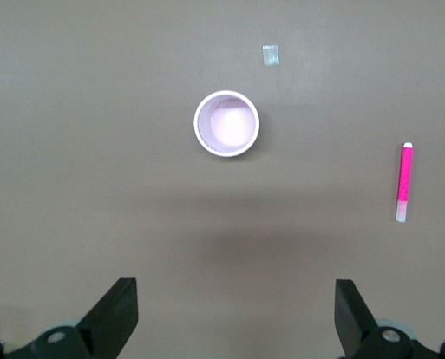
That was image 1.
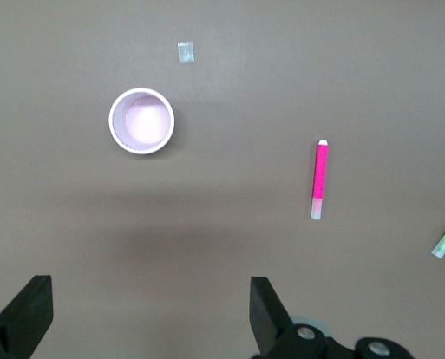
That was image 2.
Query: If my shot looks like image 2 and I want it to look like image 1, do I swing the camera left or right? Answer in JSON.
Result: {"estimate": "left"}
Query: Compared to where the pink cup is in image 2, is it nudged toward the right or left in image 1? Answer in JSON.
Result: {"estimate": "right"}
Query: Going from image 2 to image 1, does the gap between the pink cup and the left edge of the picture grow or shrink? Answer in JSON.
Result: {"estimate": "grow"}
